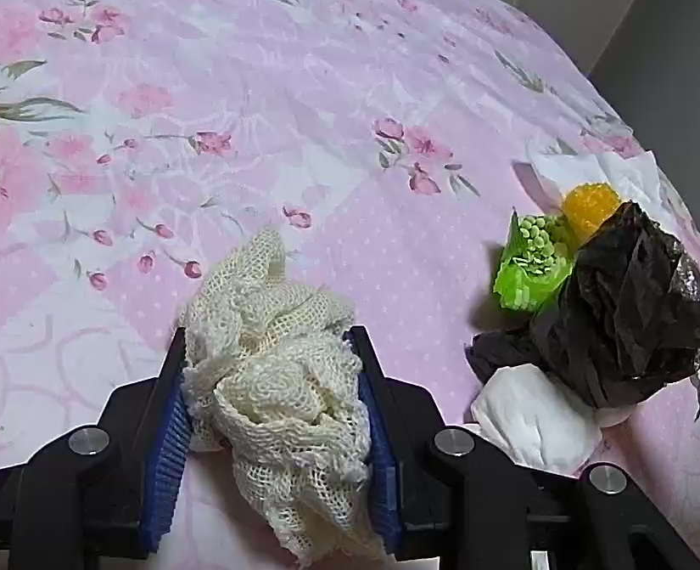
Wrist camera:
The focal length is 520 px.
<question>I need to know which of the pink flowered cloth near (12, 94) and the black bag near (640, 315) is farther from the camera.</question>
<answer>The pink flowered cloth is the farther one.</answer>
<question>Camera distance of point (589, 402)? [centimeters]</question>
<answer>13.9 cm, roughly.</answer>
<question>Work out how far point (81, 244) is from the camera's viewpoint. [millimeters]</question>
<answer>Somewhere near 133 mm.</answer>
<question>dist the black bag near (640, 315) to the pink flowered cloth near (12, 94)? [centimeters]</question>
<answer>Just about 20.7 cm.</answer>
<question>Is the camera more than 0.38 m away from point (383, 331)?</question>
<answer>No</answer>
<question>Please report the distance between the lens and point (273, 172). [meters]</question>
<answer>Depth: 0.182 m.</answer>
